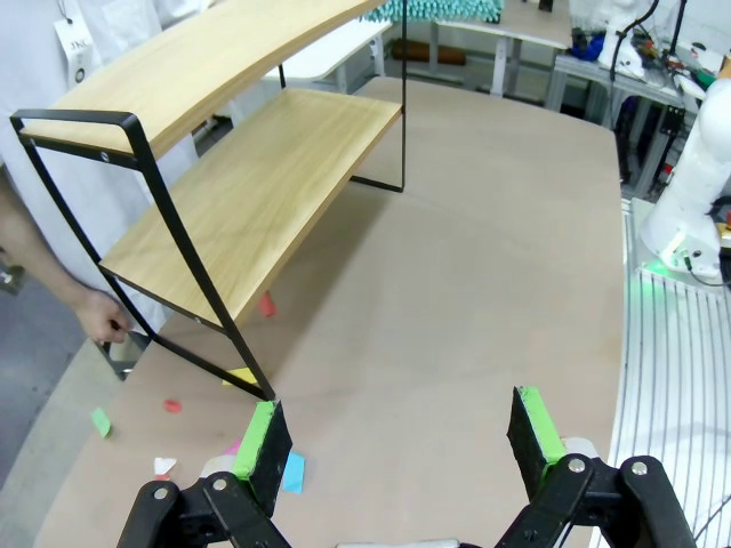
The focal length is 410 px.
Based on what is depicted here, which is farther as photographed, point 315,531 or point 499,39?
point 499,39

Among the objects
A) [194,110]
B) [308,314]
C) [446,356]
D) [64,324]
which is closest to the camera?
[194,110]

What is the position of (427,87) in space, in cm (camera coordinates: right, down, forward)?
(13.9, -47.2, 93.1)

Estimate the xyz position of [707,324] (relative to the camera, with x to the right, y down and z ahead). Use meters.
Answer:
(0.690, 0.090, 0.645)

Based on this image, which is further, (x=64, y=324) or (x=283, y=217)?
(x=64, y=324)

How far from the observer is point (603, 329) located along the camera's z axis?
0.499 meters

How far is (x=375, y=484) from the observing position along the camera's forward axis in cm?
40.1

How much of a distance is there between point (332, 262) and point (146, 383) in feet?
1.019

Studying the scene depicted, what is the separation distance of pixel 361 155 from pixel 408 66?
3151mm

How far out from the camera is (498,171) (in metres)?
0.712

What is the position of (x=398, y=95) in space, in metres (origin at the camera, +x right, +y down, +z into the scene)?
(0.064, -0.433, 0.902)

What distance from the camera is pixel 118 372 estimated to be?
1348 millimetres

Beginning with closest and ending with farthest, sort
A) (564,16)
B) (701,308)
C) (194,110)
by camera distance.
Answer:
(194,110) < (701,308) < (564,16)

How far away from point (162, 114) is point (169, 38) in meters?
0.195

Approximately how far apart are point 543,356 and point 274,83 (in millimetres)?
1154

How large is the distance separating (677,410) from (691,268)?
1.063 feet

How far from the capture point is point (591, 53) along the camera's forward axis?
1480mm

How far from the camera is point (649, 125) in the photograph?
77.66 inches

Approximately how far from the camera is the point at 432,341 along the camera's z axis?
1.656 feet

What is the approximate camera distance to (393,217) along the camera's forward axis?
64.5cm

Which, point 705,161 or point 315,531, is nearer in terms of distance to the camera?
point 315,531

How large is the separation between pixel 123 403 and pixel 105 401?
119.9cm

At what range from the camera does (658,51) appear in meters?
1.651
